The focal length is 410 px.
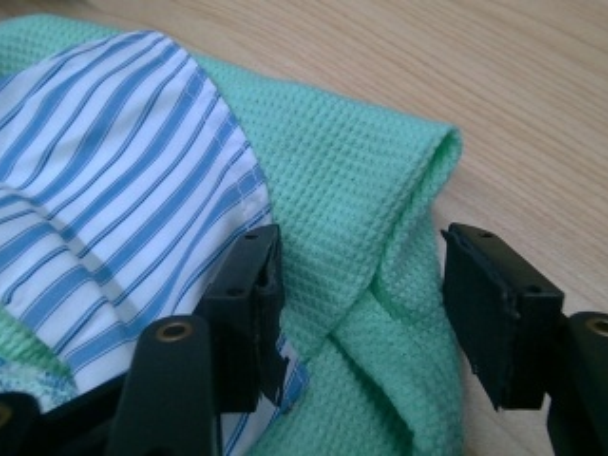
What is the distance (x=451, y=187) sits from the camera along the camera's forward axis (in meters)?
0.12

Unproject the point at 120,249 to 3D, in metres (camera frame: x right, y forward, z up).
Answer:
(-0.043, 0.100, -0.005)

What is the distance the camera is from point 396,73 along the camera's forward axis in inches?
5.69

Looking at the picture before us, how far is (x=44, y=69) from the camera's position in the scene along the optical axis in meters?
0.12

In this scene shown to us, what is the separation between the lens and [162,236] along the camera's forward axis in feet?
0.33

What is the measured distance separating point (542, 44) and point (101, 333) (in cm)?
16.7

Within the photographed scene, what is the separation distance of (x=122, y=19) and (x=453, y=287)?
0.533 feet

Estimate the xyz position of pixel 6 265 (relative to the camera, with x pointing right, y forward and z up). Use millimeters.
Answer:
(-63, 91, -8)

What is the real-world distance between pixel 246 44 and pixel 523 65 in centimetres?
10.1

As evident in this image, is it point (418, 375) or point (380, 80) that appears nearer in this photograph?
point (418, 375)

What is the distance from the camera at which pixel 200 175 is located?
108 mm

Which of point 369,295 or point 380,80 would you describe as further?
point 380,80

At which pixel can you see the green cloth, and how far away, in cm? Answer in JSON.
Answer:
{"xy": [344, 171], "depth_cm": 10.1}

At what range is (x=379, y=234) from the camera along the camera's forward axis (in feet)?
0.31

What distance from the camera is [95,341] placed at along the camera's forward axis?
85 millimetres

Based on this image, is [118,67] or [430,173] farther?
[118,67]

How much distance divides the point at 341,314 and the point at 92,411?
0.167ft

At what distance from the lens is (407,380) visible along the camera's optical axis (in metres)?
0.08
